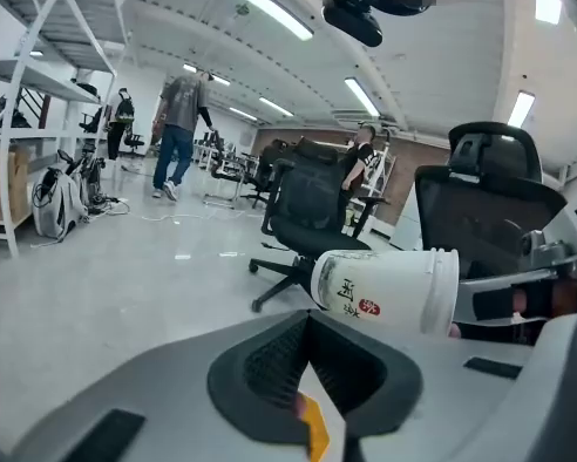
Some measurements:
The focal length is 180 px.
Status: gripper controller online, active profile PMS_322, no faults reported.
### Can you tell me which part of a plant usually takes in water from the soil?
The roots

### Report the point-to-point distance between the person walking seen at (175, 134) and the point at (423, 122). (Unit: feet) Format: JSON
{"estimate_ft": 15.6}

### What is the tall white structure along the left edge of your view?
A shelving rack

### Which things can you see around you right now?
I can see office chairs, a white cup with printed characters, a few people, white shelves, a backpack, desks and ceiling lights.

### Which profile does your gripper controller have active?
The active profile is PMS_322.

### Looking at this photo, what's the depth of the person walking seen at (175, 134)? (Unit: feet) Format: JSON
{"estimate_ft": 5.7}

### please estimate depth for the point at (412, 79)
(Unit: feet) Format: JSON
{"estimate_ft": 6.2}

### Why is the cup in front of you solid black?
It isn't black; it's white with printed markings.

